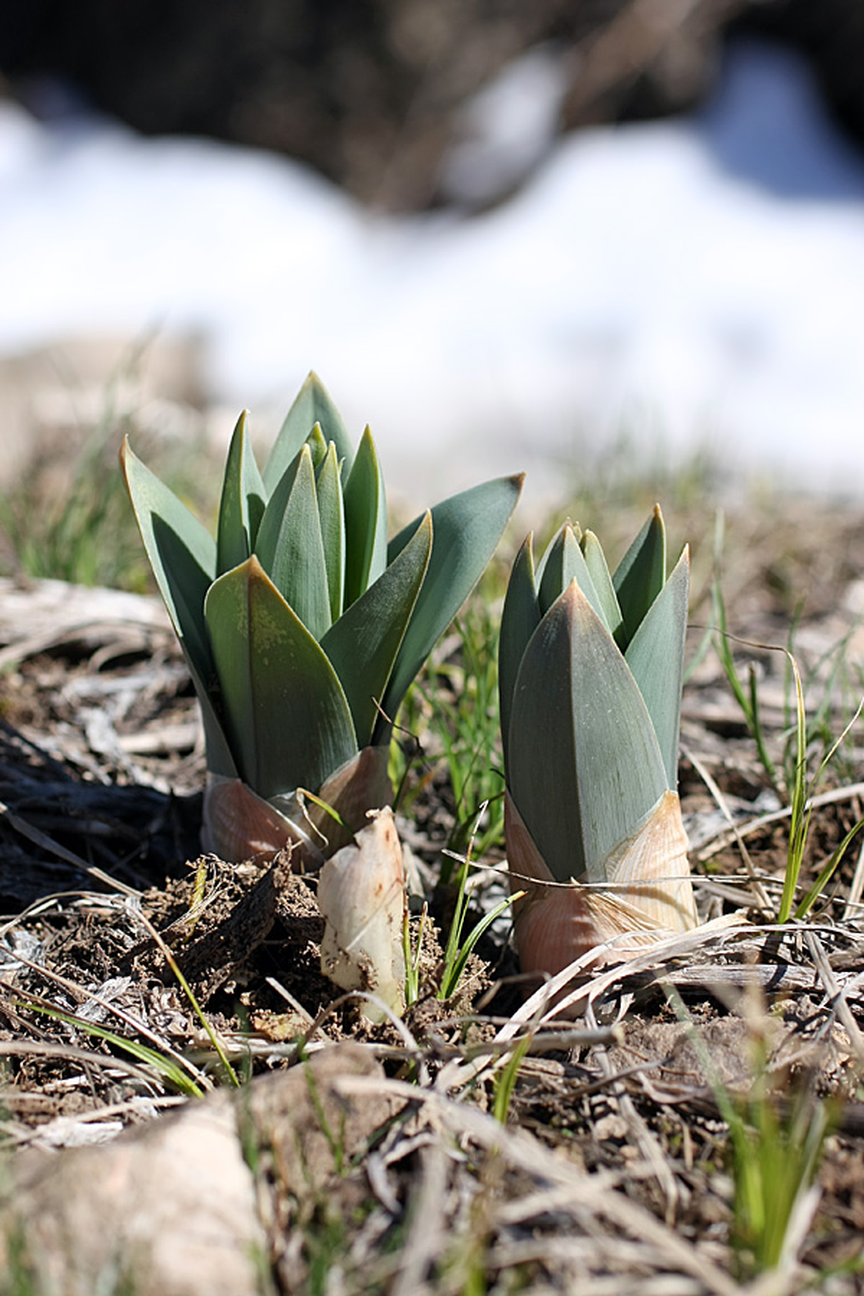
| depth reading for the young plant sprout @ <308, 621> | 15.2 in |
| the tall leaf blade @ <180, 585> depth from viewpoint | 15.8 in |
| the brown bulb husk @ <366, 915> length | 1.9 in |
